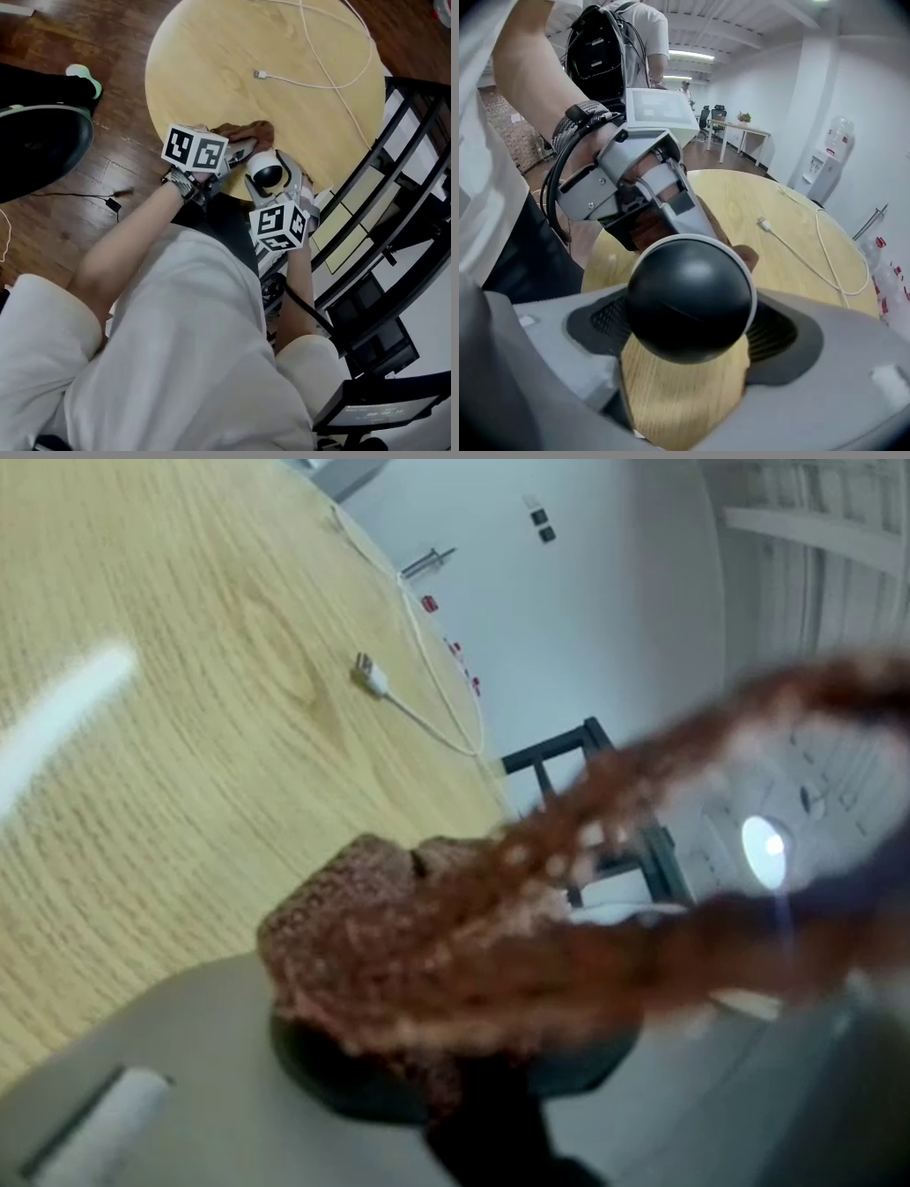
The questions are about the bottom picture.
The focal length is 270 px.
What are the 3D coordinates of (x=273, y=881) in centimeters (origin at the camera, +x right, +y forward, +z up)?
(-5.3, 7.2, -1.9)

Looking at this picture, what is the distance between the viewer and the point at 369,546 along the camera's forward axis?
20.8 cm

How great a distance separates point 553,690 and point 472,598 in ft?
2.755

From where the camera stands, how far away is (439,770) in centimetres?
21.0

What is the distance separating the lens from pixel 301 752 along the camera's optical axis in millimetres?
93

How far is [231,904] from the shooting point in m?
0.059

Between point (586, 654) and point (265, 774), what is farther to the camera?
point (586, 654)

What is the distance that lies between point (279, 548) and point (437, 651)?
247 mm

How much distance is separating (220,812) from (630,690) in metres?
2.342

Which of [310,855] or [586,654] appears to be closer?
[310,855]

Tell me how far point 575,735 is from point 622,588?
1.378 metres

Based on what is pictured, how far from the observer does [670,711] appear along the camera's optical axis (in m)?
1.798

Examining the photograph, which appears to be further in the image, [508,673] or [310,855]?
[508,673]

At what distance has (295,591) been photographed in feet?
0.336

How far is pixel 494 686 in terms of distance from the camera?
1.753m

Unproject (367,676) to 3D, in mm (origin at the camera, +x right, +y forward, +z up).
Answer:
(-50, 136, 82)

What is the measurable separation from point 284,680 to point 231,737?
4.0 centimetres

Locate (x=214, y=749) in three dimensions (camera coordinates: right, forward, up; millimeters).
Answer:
(-70, 62, 19)

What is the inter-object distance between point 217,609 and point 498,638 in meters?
1.841

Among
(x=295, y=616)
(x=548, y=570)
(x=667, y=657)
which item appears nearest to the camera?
(x=295, y=616)

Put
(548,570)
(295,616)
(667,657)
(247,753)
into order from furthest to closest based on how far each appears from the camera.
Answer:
1. (667,657)
2. (548,570)
3. (295,616)
4. (247,753)

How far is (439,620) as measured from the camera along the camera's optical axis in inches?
55.57

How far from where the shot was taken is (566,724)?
1.966 m
